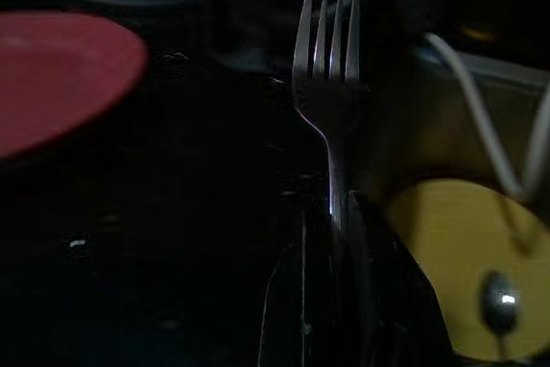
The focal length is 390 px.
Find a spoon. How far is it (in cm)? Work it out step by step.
Pixel: (499, 297)
Opposite edges: (482, 316), (516, 316)
Apparent size = 516 − 482 = 34 px
Actual size ≈ 3.6 cm
Distance = focal length × actual size / apparent size = 390 × 3.6 / 34 = 41.3 cm
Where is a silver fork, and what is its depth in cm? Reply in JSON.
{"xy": [335, 58], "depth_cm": 14.0}
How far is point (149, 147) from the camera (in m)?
0.249
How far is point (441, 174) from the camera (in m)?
0.498
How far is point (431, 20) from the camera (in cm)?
46.0
